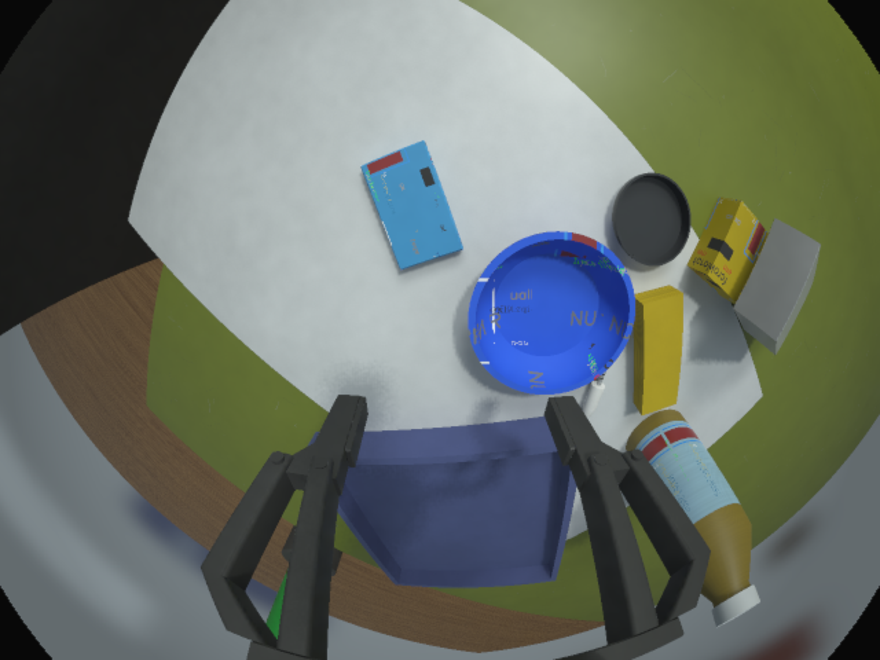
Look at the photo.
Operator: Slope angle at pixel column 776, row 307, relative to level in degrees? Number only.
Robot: 63
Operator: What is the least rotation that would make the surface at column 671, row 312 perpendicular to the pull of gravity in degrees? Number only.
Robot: 0
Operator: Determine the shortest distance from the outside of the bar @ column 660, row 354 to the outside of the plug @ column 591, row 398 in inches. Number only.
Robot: 0.9
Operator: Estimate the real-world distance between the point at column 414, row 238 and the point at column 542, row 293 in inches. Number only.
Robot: 3.1
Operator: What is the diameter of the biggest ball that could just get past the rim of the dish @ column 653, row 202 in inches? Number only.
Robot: 2.1
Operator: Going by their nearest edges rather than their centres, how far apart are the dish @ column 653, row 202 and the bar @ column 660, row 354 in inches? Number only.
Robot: 0.7
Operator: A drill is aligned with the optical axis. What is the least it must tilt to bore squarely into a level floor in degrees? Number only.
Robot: 25
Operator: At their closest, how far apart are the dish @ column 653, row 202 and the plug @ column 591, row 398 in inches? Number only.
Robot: 2.8
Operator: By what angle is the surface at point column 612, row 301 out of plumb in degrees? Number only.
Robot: 35
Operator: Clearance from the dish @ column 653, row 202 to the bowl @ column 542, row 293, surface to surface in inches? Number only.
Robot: 0.6
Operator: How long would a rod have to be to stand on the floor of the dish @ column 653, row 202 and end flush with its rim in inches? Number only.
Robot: 0.3
